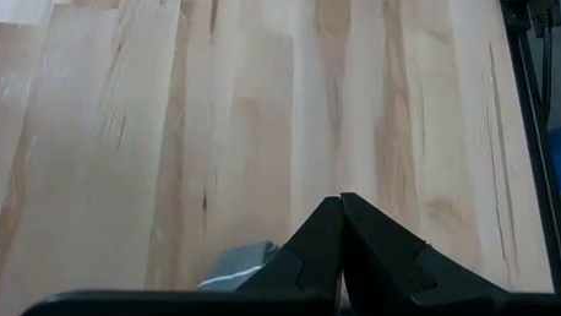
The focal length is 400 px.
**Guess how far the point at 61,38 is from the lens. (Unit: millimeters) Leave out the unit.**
283

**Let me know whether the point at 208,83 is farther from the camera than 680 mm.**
no

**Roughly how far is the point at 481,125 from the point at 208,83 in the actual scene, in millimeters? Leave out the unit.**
210

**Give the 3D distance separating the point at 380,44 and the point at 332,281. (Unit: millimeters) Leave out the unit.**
280

